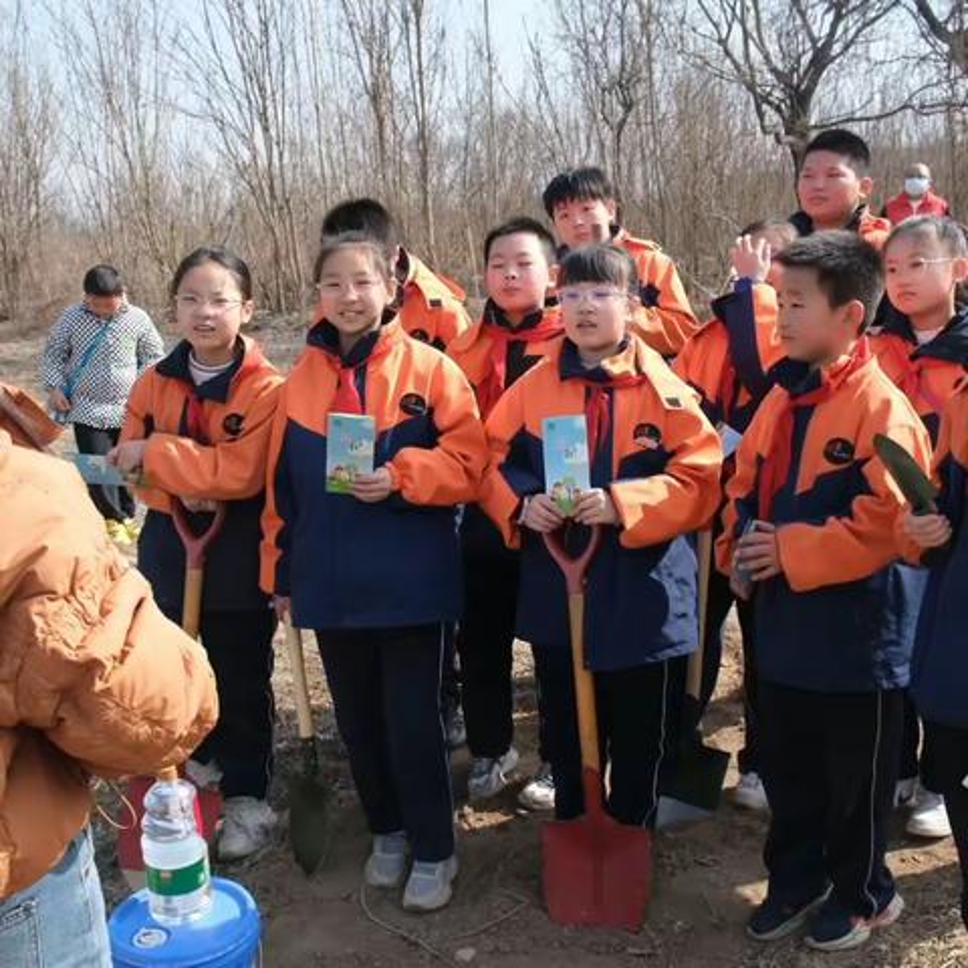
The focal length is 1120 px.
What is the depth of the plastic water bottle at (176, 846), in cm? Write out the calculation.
Opposite edges: (167, 770), (187, 921)
True size: about 31.5 cm
Apparent size = sqrt((187 - 167)^2 + (921 - 770)^2) = 152 px
Distance from the camera = focal length * true size / apparent size = 1120 * 31.5 / 152 = 232.1 cm
